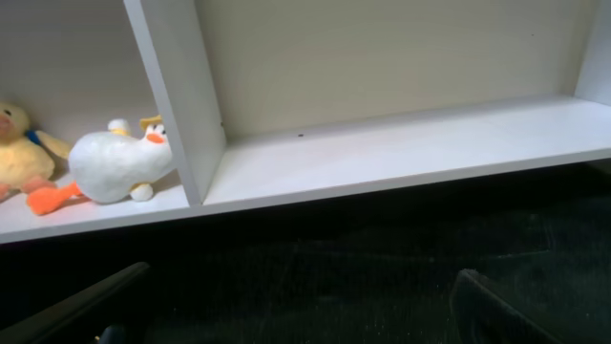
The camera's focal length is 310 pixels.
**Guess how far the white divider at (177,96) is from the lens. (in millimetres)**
I'd say 291mm.

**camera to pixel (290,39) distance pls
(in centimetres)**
42.1cm or so.

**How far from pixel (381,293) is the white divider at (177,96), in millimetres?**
I get 269mm.

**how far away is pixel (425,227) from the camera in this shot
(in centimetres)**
Roughly 37.4cm.

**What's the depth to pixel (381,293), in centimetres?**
Depth: 29.8cm.

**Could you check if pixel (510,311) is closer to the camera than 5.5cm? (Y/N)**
N

